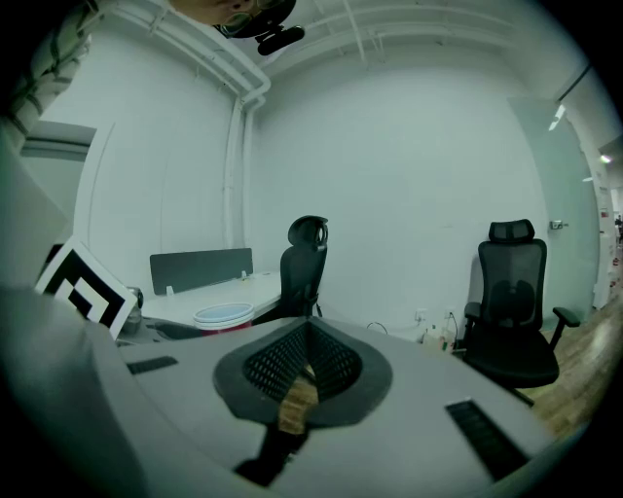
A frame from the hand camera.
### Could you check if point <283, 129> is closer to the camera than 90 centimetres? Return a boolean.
False

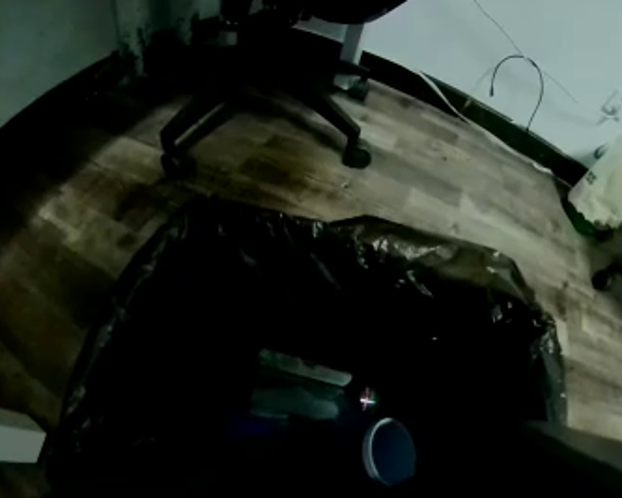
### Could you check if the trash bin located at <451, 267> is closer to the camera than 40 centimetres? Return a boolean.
True

